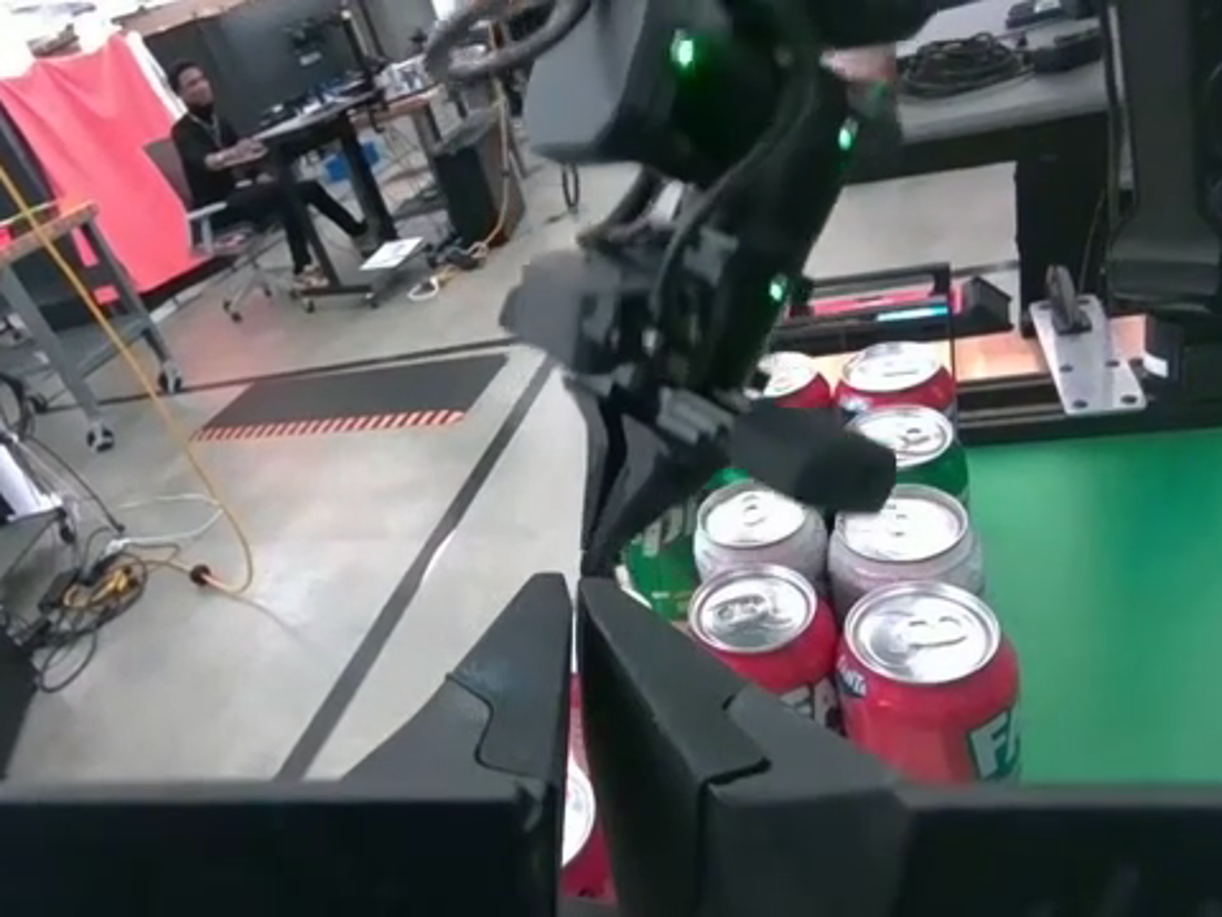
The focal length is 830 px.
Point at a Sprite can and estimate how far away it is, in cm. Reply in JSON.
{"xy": [915, 431], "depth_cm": 41.4}
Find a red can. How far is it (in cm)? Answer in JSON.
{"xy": [892, 378], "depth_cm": 46.0}
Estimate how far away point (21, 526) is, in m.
3.11
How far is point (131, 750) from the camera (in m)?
2.03
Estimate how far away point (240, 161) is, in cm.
404.9
